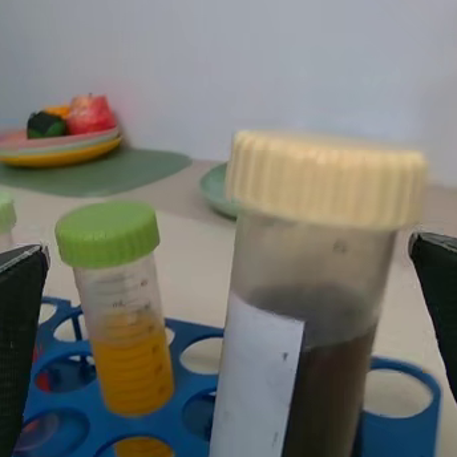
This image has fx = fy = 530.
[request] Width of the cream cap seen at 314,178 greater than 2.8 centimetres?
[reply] nope
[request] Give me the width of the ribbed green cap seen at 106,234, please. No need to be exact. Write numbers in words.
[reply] three centimetres
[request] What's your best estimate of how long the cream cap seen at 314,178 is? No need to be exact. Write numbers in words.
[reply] three centimetres
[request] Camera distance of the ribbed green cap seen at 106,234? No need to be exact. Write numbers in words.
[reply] seventeen centimetres
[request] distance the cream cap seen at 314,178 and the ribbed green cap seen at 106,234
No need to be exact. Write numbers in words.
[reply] nine centimetres
